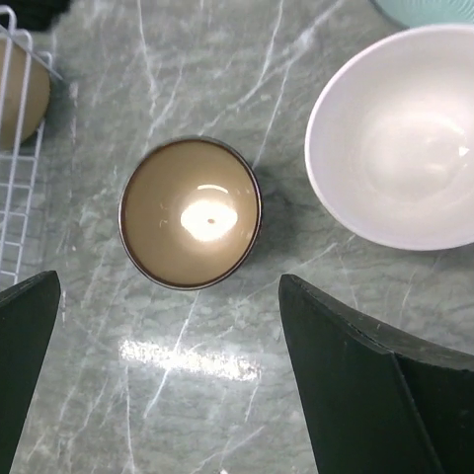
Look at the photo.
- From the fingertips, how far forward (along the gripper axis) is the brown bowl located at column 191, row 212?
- 152 mm
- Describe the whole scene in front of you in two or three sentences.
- A brown bowl or cup with a dark rim sits on a grey marbled surface, with a larger white bowl to its right. A white wire rack holding another brownish item is at the left edge, and part of a pale green object shows in the top right corner. Two dark gripper fingers reach in from the lower left and lower right.
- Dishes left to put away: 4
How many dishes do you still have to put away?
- There are 4 dishes left to put away.
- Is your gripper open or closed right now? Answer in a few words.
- It is open.
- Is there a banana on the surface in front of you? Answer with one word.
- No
